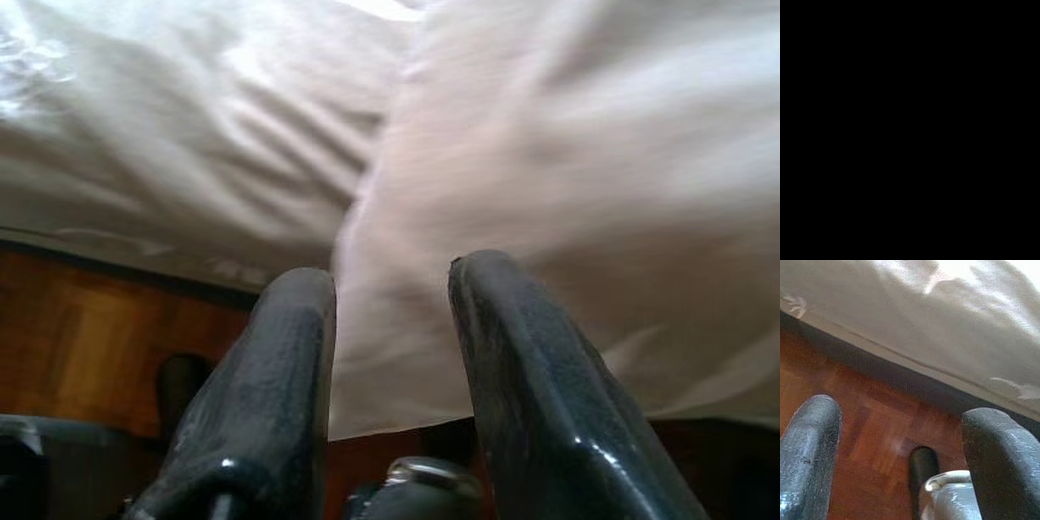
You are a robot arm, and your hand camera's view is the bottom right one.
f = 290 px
measured depth of the bed sheet at (949, 322): 29.1 cm
the point at (786, 278) depth: 30.3 cm
nearer the camera, the point at (823, 381) or the point at (994, 416): the point at (994, 416)
less depth (the point at (846, 344) vs the point at (880, 318)): the point at (880, 318)
depth of the point at (853, 453): 65.9 cm
camera depth of the point at (998, 309): 27.6 cm
